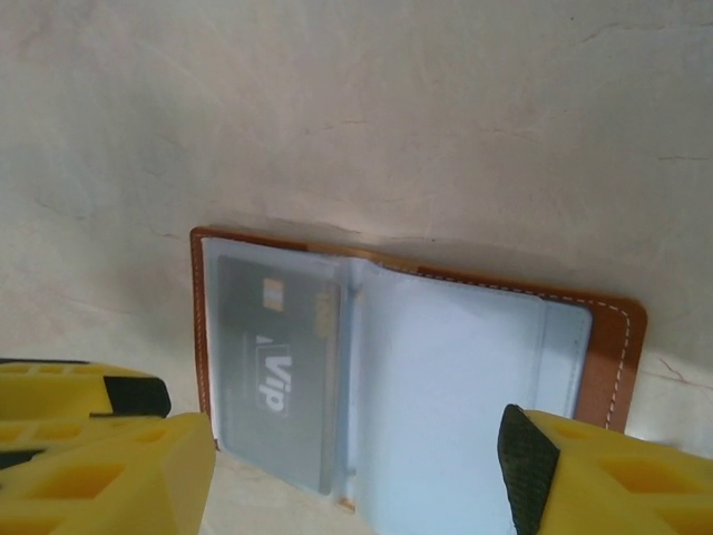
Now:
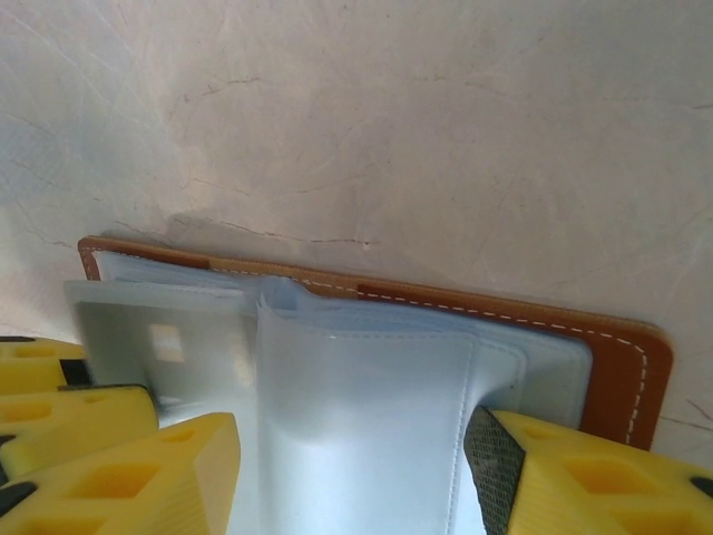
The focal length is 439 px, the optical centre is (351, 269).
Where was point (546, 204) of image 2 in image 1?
[563, 215]
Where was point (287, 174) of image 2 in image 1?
[378, 188]
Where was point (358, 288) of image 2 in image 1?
[418, 270]
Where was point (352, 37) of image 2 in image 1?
[439, 100]
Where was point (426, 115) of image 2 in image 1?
[485, 153]
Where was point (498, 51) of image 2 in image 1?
[536, 116]
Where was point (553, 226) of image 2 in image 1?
[567, 230]
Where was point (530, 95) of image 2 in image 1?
[555, 144]
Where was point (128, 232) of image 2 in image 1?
[235, 228]
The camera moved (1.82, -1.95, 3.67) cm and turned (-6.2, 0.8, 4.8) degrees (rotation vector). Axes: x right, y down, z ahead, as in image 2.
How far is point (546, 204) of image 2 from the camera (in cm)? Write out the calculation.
In image 1: (563, 215)
Lens distortion: small
Without the rotation = (563, 215) rotated by (6.2, -0.8, -4.8) degrees = (553, 149)
Disparity in y = 149 - 204 = -55 px
Pixels from centre = 149 - 269 = -120 px
Depth = (focal length * move down - pixels from centre * move ahead) / disparity = (439 * (-1.95) - (-120) * 3.67) / (-55) = (-856.05 - (-440.4)) / (-55) = -415.65 / (-55) = 7.6 cm
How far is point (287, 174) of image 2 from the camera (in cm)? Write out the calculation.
In image 1: (378, 188)
Lens distortion: small
Without the rotation = (378, 188) rotated by (6.2, -0.8, -4.8) degrees = (363, 136)
Disparity in x = 363 - 287 = 76 px
Pixels from centre = 363 - 351 = 12 px
Depth = (focal length * move right - pixels from centre * move ahead) / disparity = (439 * 1.82 - 12 * 3.67) / 76 = (798.98 - 44.04) / 76 = 754.94 / 76 = 9.9 cm
